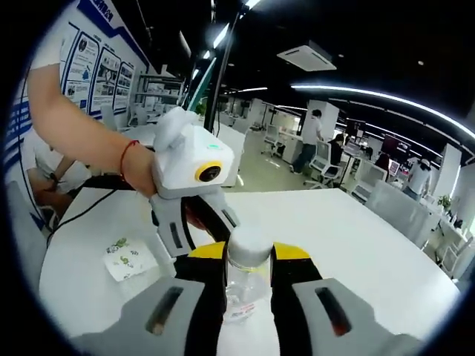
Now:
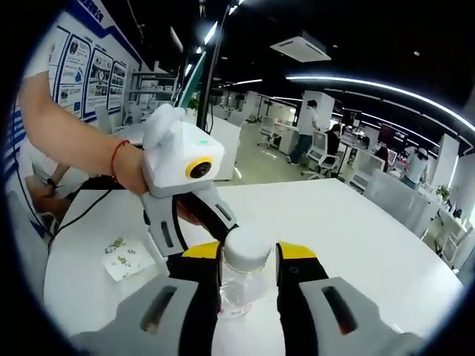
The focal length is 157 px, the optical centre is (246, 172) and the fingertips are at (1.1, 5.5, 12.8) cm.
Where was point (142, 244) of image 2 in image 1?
[145, 245]
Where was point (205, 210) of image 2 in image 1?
[210, 214]
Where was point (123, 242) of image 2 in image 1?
[126, 242]
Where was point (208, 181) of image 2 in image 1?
[216, 185]
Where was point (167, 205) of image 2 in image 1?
[176, 207]
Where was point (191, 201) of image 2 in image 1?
[198, 205]
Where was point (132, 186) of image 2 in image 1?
[140, 186]
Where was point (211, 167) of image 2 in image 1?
[220, 172]
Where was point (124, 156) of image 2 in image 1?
[134, 156]
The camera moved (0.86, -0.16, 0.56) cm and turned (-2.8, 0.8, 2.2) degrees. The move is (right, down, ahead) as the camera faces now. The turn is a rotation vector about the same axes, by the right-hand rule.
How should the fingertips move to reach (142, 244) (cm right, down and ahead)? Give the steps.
In image 1: (145, 245)
Lens distortion: too large to triangulate
Depth by eye ≈ 17.6 cm
Right of the camera ≈ -15.4 cm
Down from the camera ≈ 10.6 cm
From the fingertips = (right, down, depth) − fingertips = (-15.4, 10.6, 17.6) − (1.1, 5.5, 12.8) = (-16.5, 5.1, 4.8) cm
Between the fingers? no
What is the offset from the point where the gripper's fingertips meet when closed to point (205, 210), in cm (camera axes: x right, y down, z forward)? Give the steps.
In image 1: (210, 214)
Lens distortion: small
Without the rotation = (210, 214) rotated by (2.8, -0.8, -2.2) degrees = (210, 207)
Parallax in x = 210 − 205 = 5 px, too small to triangulate
Depth by eye ≈ 18.1 cm
Right of the camera ≈ -4.9 cm
Down from the camera ≈ 4.5 cm
From the fingertips = (right, down, depth) − fingertips = (-4.9, 4.5, 18.1) − (1.1, 5.5, 12.8) = (-6.0, -1.0, 5.3) cm
Between the fingers? no
